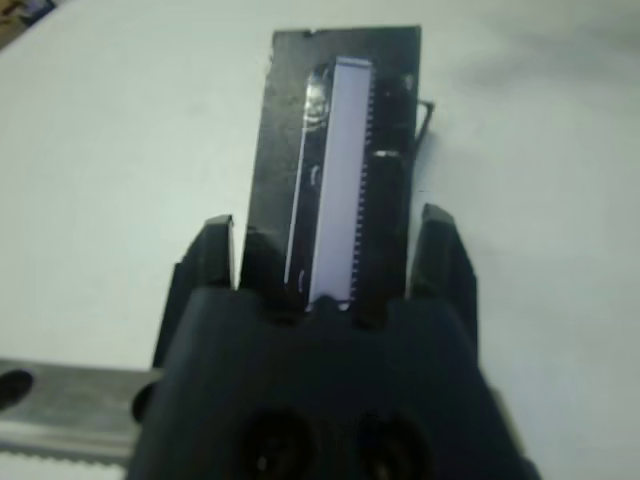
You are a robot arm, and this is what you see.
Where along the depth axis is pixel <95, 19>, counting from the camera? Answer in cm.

41.1 centimetres

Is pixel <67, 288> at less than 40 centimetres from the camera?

yes

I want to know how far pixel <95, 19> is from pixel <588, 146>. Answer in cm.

58.9 centimetres

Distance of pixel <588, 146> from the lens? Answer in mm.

185 millimetres

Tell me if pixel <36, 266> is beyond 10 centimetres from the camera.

yes

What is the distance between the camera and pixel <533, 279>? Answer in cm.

15.5 centimetres

